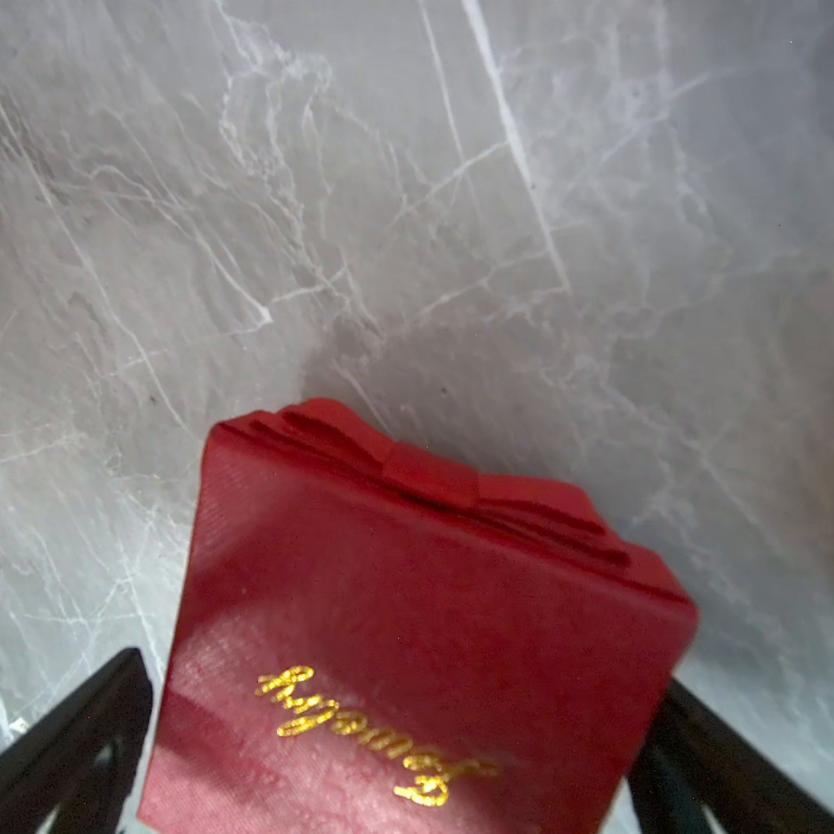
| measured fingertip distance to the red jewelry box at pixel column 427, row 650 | 0.024 m. |
